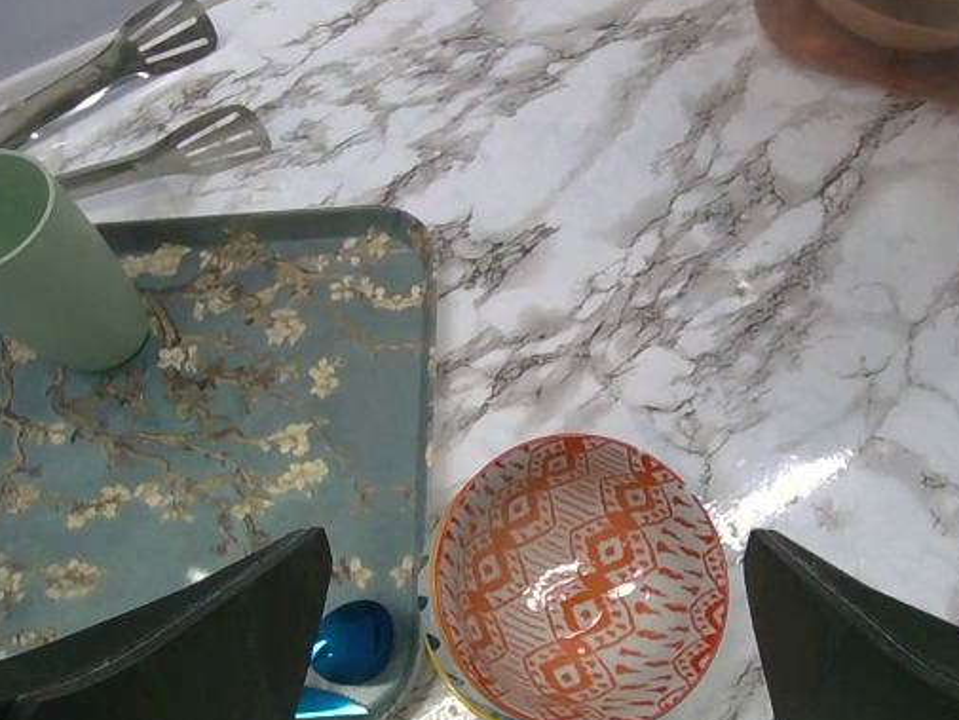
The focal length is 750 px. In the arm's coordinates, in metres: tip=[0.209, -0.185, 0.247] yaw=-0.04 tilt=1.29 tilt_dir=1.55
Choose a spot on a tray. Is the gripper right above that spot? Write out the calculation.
Tray: at (268, 415)
Where the gripper would land: (575, 670)
Error right in the picture ≈ -0.174 m
Error up in the picture ≈ 0.145 m
Picture right, in the arm's axes = (cos(yaw), sin(yaw)) = (cos(-0.04), sin(-0.04)) = (0.999, -0.040)
Picture up, in the arm's axes = (-sin(yaw), cos(yaw)) = (0.040, 0.999)
Move = error right · picture right + error up · picture up = -0.174 · (0.999, -0.040) + 0.145 · (0.040, 0.999) = (-0.168, 0.152) m
Goal = tip + move = (0.209, -0.185) + (-0.168, 0.152) = (0.041, -0.033) m
Length of the move = √((-0.168)² + 0.152²) = 0.227 m
Lined up (within 0.02 m)? 0.227 ≥ 0.02, so no
